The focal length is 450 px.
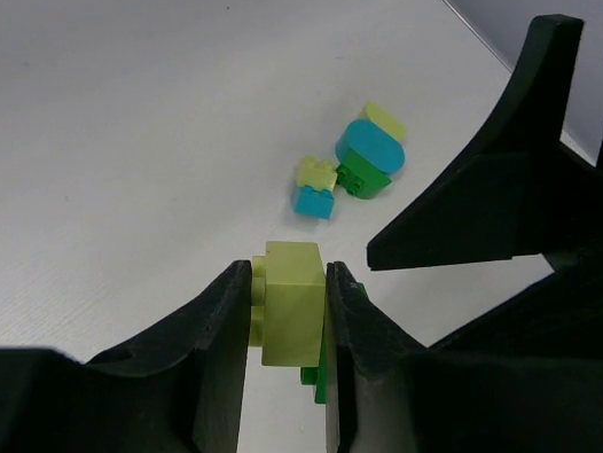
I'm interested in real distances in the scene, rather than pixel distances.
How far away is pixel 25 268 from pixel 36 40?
20.6cm

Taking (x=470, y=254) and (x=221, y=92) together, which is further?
(x=221, y=92)

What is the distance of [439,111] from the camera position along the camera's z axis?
48.7cm

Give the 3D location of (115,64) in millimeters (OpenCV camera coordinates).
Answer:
(-170, -147, 404)

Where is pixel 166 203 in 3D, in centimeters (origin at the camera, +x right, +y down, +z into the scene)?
(-11.4, -1.9, 37.9)

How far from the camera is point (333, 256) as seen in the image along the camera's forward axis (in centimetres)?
40.4

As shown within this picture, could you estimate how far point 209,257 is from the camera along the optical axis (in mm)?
375

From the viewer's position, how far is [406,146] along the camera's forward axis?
0.461m

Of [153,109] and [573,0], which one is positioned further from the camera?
[573,0]

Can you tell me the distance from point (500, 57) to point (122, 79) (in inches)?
17.51

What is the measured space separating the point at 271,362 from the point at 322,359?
0.017 metres

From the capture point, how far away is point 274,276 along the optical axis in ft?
0.454

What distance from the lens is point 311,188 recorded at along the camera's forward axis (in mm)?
382

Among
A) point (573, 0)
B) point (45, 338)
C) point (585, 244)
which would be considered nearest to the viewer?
point (585, 244)

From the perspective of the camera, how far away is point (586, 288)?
0.108 metres

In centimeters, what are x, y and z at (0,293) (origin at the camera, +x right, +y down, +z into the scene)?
(-22.2, 4.9, 32.7)

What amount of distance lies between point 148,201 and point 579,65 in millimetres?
511

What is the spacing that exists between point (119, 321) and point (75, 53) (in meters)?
0.244

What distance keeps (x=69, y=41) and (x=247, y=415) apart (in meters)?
0.359

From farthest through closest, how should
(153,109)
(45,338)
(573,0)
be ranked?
(573,0), (153,109), (45,338)

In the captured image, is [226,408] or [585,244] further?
[585,244]

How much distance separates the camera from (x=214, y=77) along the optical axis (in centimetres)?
42.7

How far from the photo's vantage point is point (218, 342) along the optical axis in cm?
8.9
